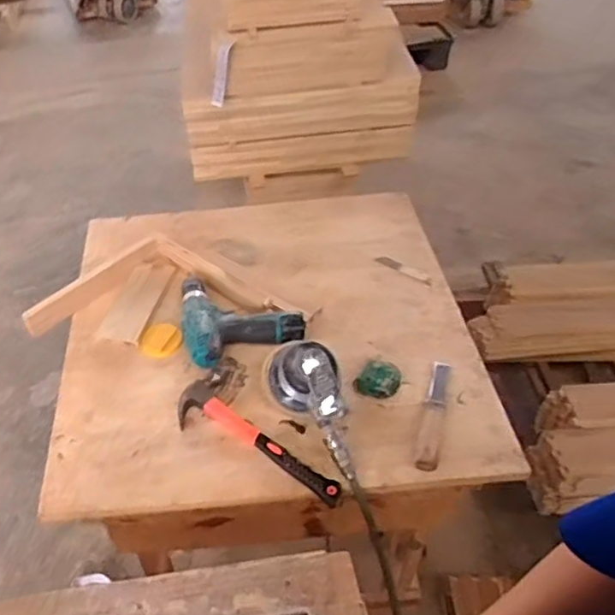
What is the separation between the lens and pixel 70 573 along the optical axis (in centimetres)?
140.8

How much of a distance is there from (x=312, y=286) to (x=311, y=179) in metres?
1.005

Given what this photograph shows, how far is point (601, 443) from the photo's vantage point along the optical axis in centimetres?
145.2

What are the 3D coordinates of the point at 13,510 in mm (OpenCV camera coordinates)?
(-769, 531, 1527)

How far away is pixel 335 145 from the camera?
195.5cm

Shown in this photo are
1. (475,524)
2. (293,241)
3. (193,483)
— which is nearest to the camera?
(193,483)

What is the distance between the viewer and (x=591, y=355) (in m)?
1.796

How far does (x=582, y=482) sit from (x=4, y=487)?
140.5cm

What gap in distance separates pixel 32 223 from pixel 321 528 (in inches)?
77.79

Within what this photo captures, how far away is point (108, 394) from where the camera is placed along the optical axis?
90.6 centimetres

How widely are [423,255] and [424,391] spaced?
13.14 inches

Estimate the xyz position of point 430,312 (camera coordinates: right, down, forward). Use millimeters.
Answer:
(204, 9, 1072)

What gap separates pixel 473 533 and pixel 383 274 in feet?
2.684

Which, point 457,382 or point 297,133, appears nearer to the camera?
point 457,382

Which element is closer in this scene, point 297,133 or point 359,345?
point 359,345

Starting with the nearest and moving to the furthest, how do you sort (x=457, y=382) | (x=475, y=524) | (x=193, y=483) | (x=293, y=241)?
(x=193, y=483)
(x=457, y=382)
(x=293, y=241)
(x=475, y=524)

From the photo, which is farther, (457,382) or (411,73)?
(411,73)

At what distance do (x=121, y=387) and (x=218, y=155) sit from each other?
3.637 feet

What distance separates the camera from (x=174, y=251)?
1.109m

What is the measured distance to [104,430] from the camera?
861 mm

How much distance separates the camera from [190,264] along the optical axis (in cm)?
109.4

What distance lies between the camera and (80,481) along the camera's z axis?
798 millimetres

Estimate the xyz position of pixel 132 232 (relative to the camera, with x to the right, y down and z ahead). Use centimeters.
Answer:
(-34.7, -14.9, 119.6)
